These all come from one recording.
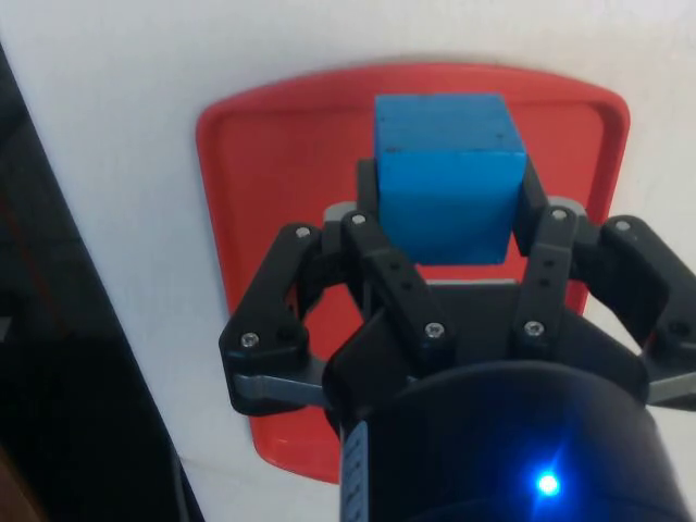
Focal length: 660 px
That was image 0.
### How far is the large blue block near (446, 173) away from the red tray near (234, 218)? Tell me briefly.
roughly 27.5 centimeters

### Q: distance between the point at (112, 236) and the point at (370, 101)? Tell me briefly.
They're about 21.2 centimeters apart.

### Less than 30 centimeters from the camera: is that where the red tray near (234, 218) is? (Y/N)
N

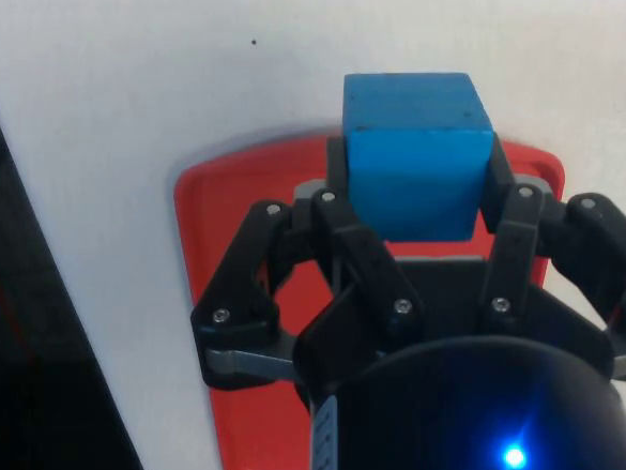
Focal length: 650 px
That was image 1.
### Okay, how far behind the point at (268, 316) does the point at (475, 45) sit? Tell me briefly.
Around 24.3 centimeters, I think.

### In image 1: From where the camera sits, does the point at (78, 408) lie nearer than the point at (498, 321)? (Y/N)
N

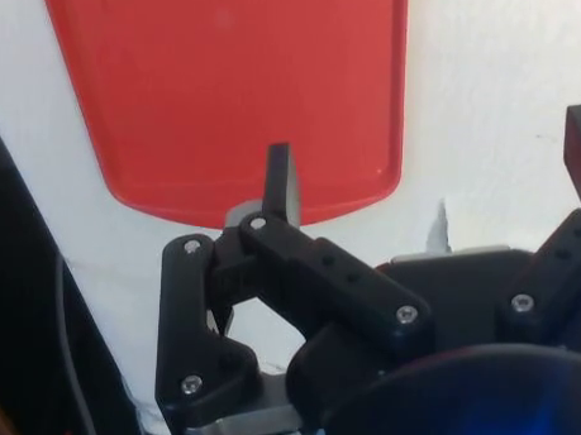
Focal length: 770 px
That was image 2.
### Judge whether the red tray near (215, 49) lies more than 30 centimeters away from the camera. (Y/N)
Y

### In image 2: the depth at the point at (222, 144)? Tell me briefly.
66.7 centimeters, roughly.

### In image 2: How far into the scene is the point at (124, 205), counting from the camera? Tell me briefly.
Roughly 72.6 centimeters from the viewpoint.

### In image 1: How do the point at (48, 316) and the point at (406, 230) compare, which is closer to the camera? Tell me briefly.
It's the point at (406, 230).

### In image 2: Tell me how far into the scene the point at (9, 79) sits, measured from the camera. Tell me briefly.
63.4 centimeters.

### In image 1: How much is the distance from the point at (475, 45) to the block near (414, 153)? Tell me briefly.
About 22.8 centimeters apart.

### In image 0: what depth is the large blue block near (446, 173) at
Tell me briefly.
About 19.5 centimeters from the camera.

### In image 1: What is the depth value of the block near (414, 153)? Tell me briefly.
Roughly 19.6 centimeters from the viewpoint.

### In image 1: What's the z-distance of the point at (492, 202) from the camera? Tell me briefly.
Looks like 19.1 centimeters.

